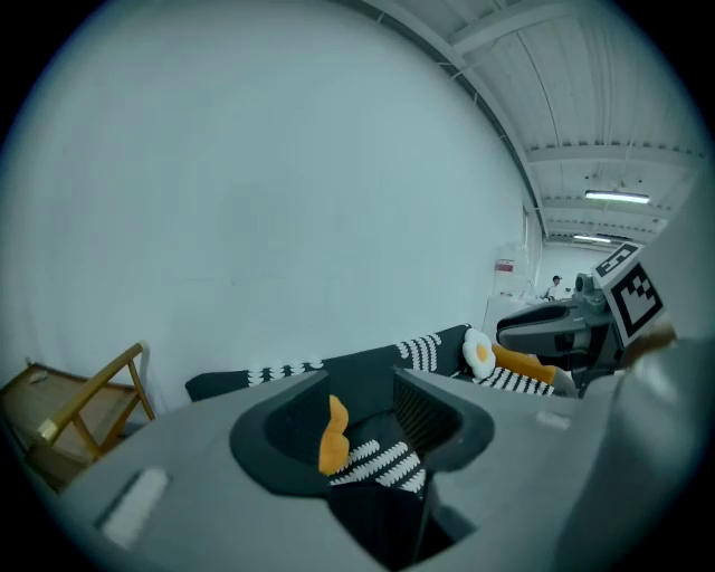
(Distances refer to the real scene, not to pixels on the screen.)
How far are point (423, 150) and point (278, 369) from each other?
1.113 metres

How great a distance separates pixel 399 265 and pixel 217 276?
637mm

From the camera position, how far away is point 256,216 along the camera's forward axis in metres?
0.403

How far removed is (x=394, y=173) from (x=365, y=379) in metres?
0.825

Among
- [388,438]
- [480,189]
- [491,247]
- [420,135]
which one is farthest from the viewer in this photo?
[491,247]

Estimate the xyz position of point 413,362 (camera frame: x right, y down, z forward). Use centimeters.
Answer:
(25.4, 35.0, 72.7)

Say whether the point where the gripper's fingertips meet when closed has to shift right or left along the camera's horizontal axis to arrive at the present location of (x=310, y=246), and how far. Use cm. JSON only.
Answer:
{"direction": "left", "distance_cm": 16.0}

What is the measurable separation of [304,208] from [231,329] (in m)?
0.419

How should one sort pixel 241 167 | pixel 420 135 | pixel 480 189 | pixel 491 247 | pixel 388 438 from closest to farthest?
pixel 241 167 < pixel 388 438 < pixel 420 135 < pixel 480 189 < pixel 491 247

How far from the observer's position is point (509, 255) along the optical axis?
3.714 feet

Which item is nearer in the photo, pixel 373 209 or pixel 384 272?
pixel 373 209

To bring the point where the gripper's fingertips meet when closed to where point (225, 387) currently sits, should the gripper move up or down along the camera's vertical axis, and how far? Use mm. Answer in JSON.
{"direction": "down", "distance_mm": 237}

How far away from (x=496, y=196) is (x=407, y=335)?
1.487 metres

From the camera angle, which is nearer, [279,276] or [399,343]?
[279,276]

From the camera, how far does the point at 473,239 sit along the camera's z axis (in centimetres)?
98.1

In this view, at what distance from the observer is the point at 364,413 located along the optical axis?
0.579 meters

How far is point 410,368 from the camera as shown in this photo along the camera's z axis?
71.2 centimetres

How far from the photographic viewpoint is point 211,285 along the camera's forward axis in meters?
0.373

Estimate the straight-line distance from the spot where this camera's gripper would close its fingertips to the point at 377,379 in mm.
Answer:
602

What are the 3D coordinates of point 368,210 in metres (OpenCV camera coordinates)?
(0.031, -0.279, 0.573)

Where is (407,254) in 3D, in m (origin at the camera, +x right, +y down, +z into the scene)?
(0.206, -0.145, 0.701)

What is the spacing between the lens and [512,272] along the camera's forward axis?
112.1cm

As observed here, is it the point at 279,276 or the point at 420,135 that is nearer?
the point at 279,276

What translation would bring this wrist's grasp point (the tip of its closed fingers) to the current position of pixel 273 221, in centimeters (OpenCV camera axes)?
(-25.3, -24.2, 32.0)

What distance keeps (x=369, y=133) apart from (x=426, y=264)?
61.5cm

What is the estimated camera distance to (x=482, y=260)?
1091mm

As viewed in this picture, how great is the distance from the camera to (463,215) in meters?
0.883
